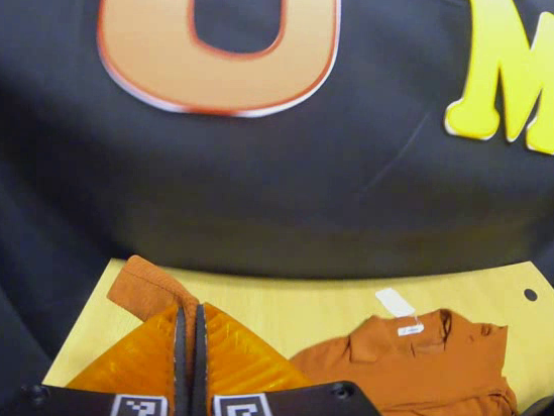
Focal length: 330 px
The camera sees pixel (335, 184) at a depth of 44 centimetres.
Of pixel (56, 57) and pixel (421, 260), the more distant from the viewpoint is pixel (421, 260).
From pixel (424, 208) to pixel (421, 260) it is 16 centimetres.
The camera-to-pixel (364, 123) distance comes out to 40 centimetres.
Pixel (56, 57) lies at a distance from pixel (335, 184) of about 41 centimetres.
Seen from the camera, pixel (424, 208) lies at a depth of 49 centimetres.
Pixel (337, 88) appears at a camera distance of 37 centimetres.
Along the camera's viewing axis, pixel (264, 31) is 32 centimetres out.
